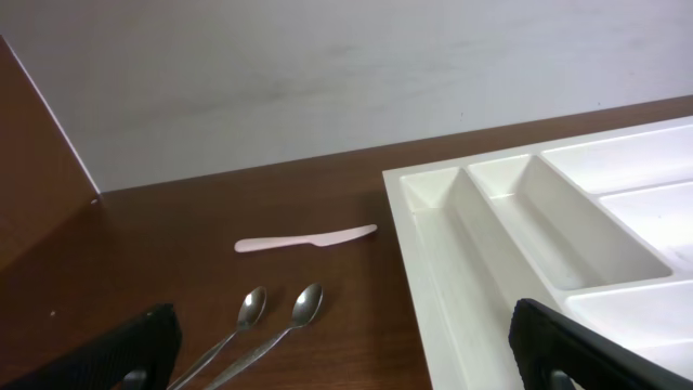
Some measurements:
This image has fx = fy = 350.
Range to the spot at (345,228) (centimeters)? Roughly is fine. About 43 centimetres.
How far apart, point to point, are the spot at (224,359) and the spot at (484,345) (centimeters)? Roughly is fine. About 21 centimetres.
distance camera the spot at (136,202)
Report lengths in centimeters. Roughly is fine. About 62 centimetres.
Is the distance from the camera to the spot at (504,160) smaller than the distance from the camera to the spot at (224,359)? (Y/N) N.
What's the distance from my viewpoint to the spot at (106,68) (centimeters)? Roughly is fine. About 58 centimetres.
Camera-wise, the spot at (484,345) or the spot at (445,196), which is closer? The spot at (484,345).
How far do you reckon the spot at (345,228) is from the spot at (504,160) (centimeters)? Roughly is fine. About 20 centimetres.
